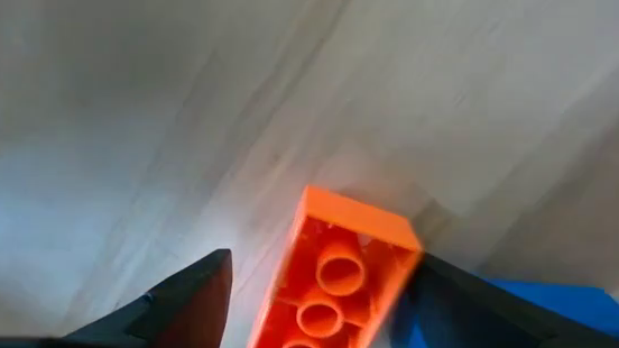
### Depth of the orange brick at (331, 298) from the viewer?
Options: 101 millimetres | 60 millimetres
101 millimetres

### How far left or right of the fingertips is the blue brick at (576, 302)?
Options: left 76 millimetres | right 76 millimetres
right 76 millimetres

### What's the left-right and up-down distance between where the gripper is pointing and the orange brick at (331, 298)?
Right 1 millimetre and down 3 millimetres

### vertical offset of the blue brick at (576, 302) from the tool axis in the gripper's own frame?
Down 10 millimetres

